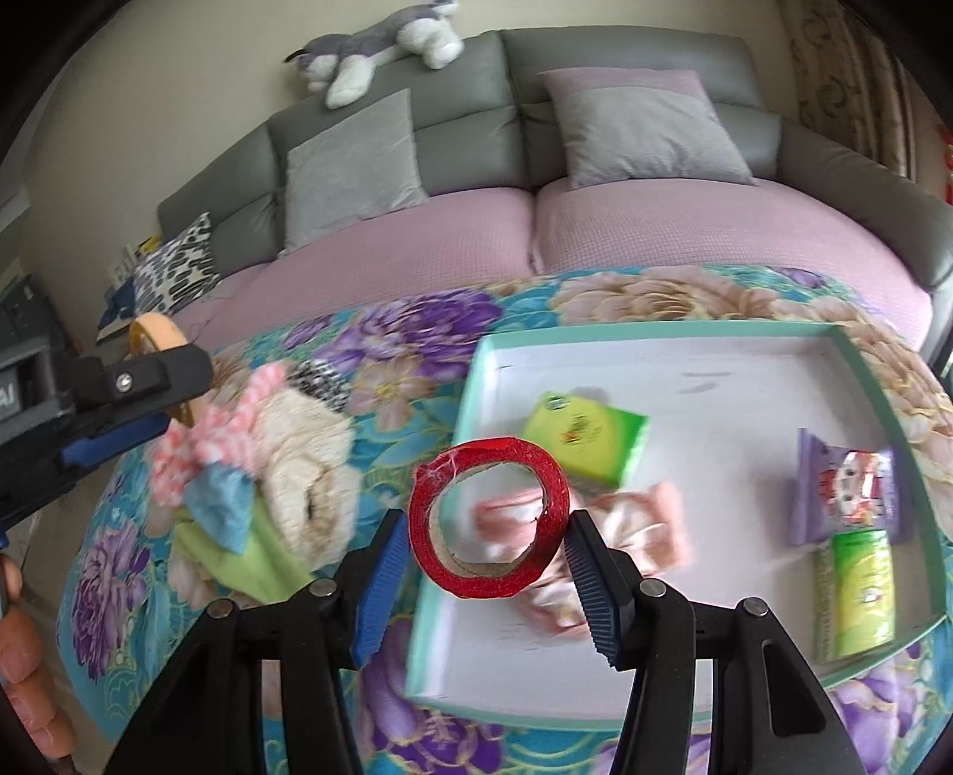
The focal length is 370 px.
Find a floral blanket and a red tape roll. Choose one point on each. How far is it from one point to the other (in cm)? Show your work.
Floral blanket: at (379, 340), depth ≈ 35.3 cm
Red tape roll: at (464, 579), depth ≈ 11.0 cm
Gap in the image plane ≈ 16.5 cm
Depth gap = 35.3 − 11.0 = 24.3 cm
Distance = √(gap in the image plane² + depth gap²) = √(16.5² + 24.3²) = 29.4 cm
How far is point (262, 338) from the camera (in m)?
0.45
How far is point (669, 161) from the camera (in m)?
0.52
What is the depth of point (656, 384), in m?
0.23
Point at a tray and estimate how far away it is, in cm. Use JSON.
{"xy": [726, 394], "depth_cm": 20.7}
